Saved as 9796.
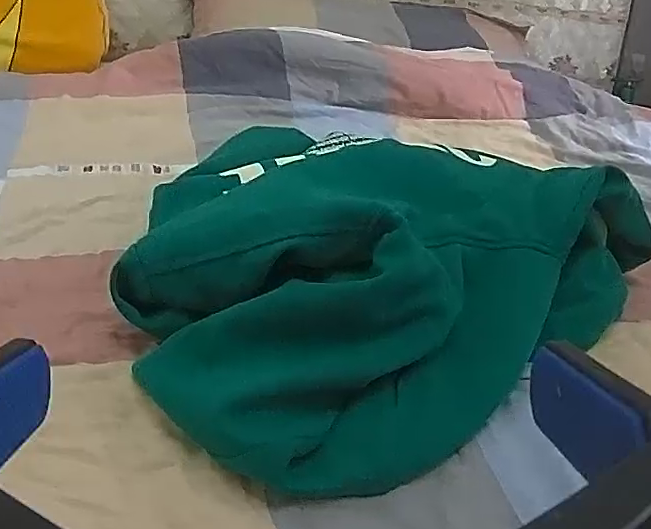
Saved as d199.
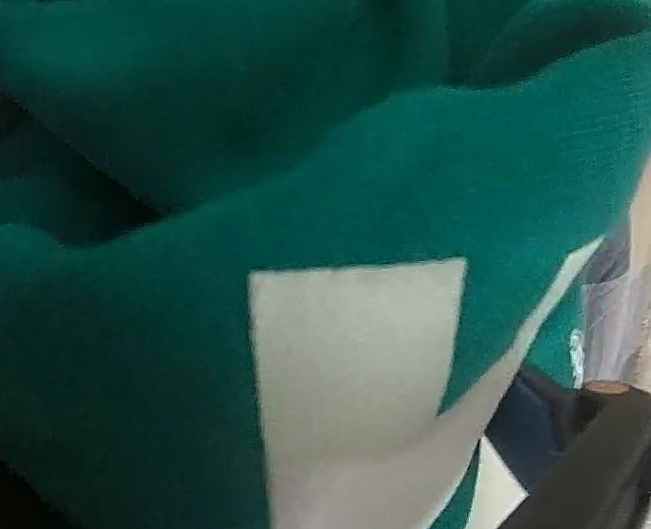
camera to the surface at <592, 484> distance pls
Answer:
0.080m
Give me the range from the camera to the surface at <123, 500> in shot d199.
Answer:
0.076m
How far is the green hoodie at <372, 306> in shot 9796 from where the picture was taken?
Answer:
0.618m
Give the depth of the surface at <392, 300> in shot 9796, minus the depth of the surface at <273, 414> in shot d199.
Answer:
0.548m
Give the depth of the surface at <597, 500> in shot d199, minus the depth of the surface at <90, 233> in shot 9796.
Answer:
-0.710m
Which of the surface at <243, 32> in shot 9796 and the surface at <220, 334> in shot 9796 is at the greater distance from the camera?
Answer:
The surface at <243, 32> in shot 9796
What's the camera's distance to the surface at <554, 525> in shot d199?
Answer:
0.073m
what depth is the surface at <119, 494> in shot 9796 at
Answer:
0.524m
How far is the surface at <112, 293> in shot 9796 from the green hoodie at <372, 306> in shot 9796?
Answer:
0.244m
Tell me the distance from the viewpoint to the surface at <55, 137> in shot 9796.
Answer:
0.992m
